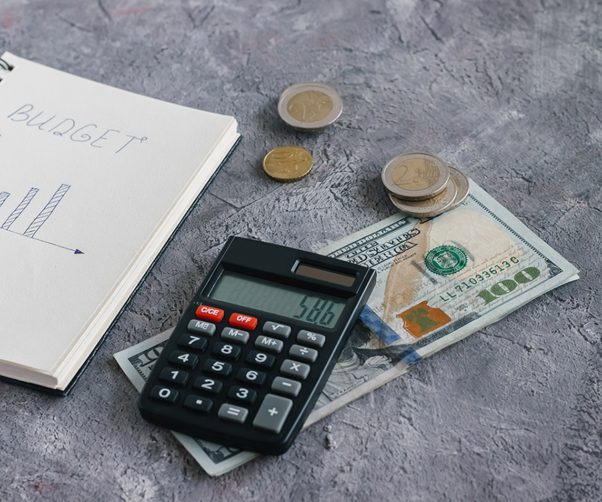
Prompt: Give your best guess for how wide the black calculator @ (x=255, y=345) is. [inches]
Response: Around 2.0 inches.

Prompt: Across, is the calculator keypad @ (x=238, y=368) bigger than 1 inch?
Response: Yes.

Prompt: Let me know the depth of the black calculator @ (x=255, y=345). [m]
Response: Around 0.288 metres.

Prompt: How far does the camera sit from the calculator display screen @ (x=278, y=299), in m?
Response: Around 0.301 metres.

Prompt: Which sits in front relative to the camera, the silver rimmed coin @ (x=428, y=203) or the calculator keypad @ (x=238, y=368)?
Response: The calculator keypad.

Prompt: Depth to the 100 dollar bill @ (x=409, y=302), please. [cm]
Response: Around 30.8 centimetres.

